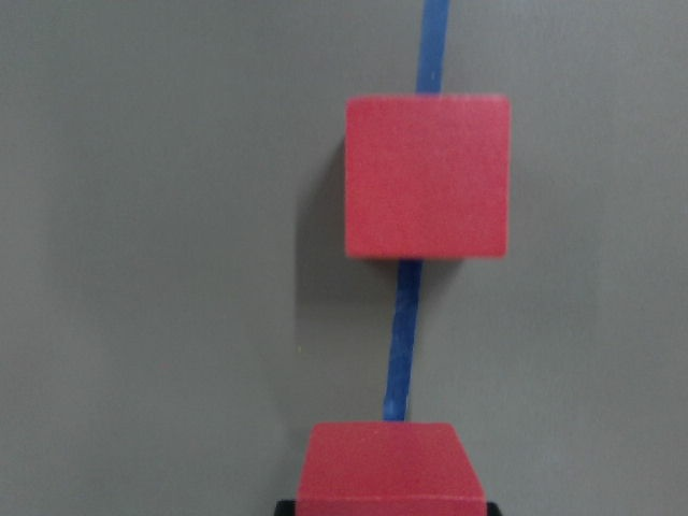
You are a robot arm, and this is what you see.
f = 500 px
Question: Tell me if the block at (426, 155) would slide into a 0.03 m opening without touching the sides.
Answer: No.

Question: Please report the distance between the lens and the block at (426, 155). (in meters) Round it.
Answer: 0.14 m.

